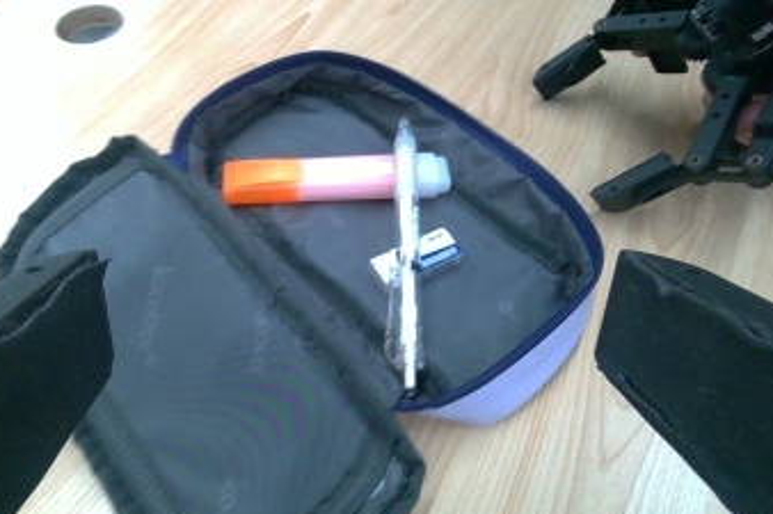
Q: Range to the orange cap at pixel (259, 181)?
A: Maybe 25.8 cm.
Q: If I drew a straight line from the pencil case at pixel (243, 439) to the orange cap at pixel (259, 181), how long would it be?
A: It's about 13.1 cm.
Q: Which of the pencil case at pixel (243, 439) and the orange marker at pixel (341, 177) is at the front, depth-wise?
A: the pencil case
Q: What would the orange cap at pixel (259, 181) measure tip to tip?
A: Approximately 4.0 cm.
